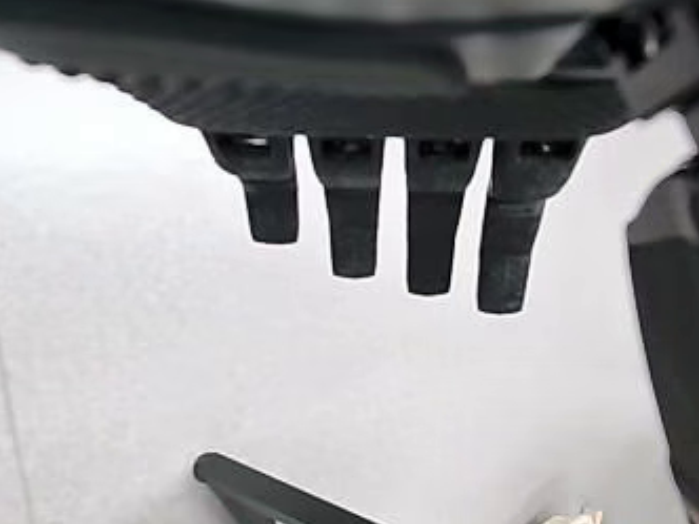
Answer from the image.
(1) Say how far pixel (x=211, y=415) is from pixel (x=9, y=400).
Options: 0.651m | 0.103m | 0.191m | 0.353m
Solution: 0.191m
(2) Please report how much more distance separates the camera from pixel (x=302, y=381) than from pixel (x=407, y=112).
Options: 1.938m | 0.662m | 1.132m | 0.387m
Solution: 0.662m
(3) Determine the distance from pixel (x=529, y=156) to pixel (x=302, y=381).
Options: 0.335m | 0.172m | 0.654m
Solution: 0.654m
(4) Judging by depth only, is pixel (x=529, y=156) nearer to the viewer than pixel (x=9, y=400)?
Options: Yes | No
Solution: Yes
(5) Depth-wise, which is further back, pixel (x=211, y=415) or pixel (x=380, y=411)?
Options: pixel (x=380, y=411) | pixel (x=211, y=415)
Solution: pixel (x=380, y=411)
(6) How far from the camera would you say pixel (x=476, y=520) is?
Options: 0.717m | 1.008m
Solution: 1.008m
